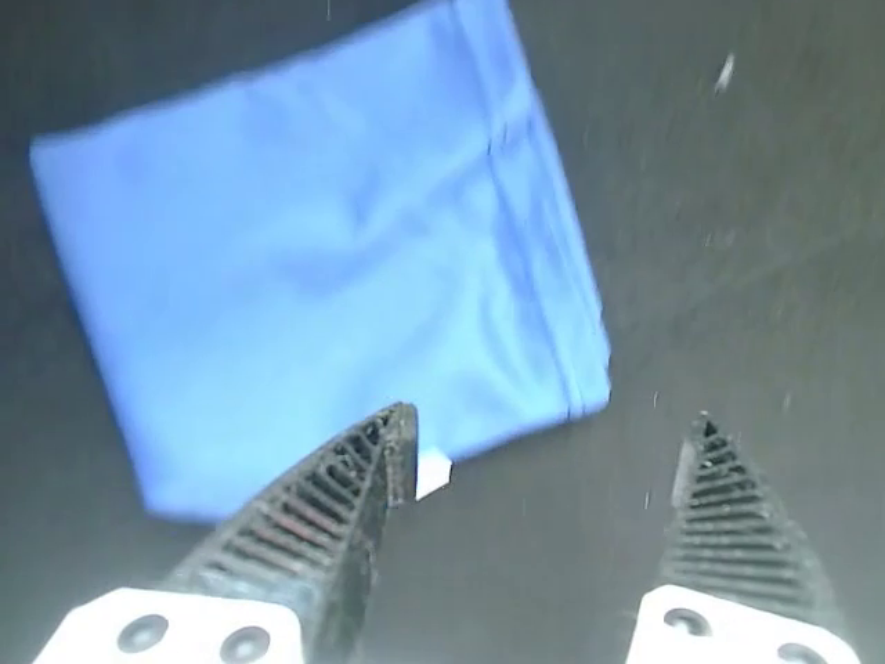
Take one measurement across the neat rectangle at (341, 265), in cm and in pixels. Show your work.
Actual size ≈ 19.6 cm
Endpoints: (93, 353), (567, 186)
Size in pixels = sqrt((567 - 93)^2 + (353 - 186)^2) = 503 px
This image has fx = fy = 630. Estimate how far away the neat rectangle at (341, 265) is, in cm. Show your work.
Distance = focal length * actual size / size in pixels = 630 * 19.6 / 503 = 24.5 cm
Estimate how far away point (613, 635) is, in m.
0.26
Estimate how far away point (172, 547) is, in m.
0.25
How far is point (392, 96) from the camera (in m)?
0.25
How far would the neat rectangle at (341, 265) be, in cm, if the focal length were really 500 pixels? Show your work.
Distance = focal length * actual size / size in pixels = 500 * 19.6 / 503 = 19.5 cm
